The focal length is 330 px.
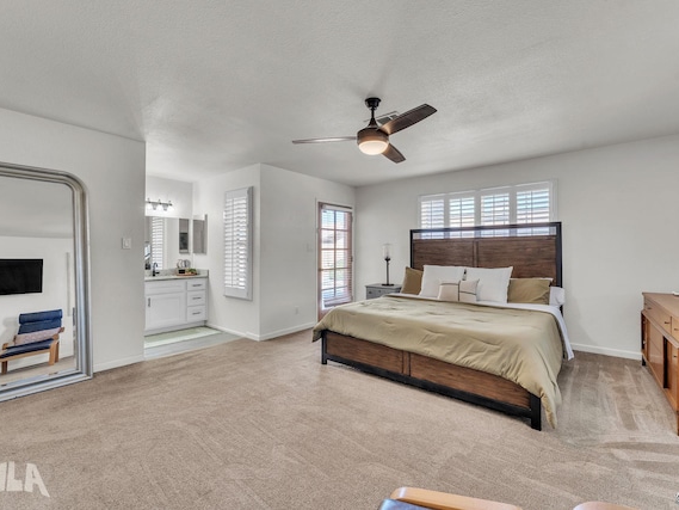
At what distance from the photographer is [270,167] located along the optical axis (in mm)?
5197

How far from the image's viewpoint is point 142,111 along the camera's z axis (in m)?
3.22

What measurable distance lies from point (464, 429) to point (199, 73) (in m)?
3.33

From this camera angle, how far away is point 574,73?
2442mm

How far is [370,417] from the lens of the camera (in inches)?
106

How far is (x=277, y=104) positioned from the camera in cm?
304

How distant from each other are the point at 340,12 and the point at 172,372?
3.75 m

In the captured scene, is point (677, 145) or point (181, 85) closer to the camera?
point (181, 85)

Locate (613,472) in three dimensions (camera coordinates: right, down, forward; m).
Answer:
(1.65, 1.31, 1.96)

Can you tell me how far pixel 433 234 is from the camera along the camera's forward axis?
5535 mm

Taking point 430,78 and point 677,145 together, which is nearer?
point 430,78

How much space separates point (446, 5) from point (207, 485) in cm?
299

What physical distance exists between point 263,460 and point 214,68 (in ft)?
8.93

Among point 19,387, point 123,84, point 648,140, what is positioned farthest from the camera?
point 648,140

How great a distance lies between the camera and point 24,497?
1863 mm

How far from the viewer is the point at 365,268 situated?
6534 mm

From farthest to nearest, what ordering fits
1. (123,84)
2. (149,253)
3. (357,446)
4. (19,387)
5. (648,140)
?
(149,253) > (648,140) > (19,387) > (123,84) > (357,446)

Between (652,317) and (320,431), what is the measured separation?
340 cm

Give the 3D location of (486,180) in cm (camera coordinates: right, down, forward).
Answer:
(226, -114, 507)

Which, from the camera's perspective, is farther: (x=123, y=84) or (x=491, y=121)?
(x=491, y=121)

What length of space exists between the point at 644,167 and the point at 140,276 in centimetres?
622

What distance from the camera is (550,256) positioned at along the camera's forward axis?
444cm

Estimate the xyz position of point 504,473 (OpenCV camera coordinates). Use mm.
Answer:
(998, 1321, 1991)
